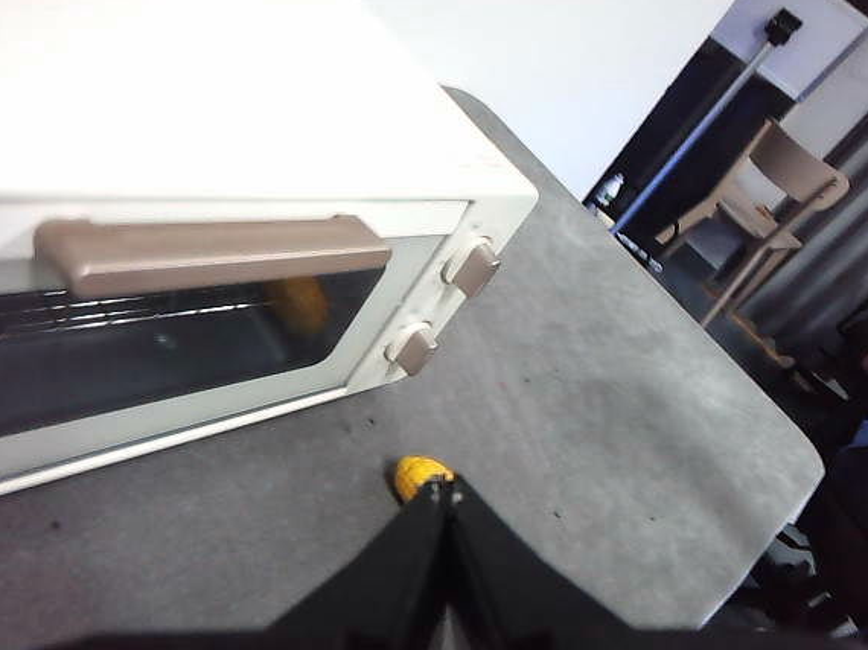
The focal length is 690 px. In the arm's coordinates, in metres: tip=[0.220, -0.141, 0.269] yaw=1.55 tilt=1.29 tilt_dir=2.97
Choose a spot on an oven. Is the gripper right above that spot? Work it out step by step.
Oven: pixel (175, 177)
Where the gripper would land: below the picture
Offset right in the picture ≈ -0.083 m
Offset up in the picture ≈ 0.146 m
Picture right, in the arm's axes = (cos(yaw), sin(yaw)) = (cos(1.55), sin(1.55)) = (0.021, 1.000)
Picture up, in the arm's axes = (-sin(yaw), cos(yaw)) = (-1.000, 0.021)
Move = offset right * picture right + offset up * picture up = -0.083 * (0.021, 1.000) + 0.146 * (-1.000, 0.021) = (-0.148, -0.080) m
New position = tip + move = (0.220, -0.141) + (-0.148, -0.080) = (0.072, -0.221) m
Distance to move = sqrt((-0.148)^2 + (-0.080)^2) = 0.168 m
Lined up (within 0.02 m)? 0.168 >= 0.02, so no
